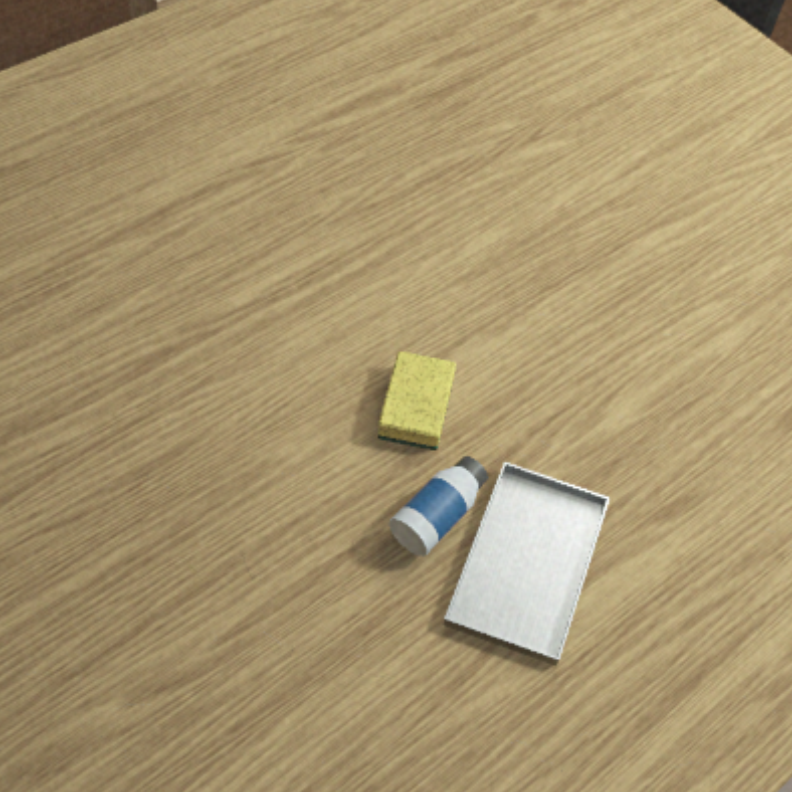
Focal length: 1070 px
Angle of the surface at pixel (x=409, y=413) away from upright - 90 deg
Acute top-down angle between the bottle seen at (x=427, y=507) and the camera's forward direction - 37 deg
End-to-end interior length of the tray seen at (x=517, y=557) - 6 inches
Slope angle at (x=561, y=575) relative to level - 0 deg
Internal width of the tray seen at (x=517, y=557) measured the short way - 4 inches
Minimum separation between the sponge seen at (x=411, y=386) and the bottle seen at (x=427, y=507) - 1 inch
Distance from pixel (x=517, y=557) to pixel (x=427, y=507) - 4 inches
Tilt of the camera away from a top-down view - 35 deg
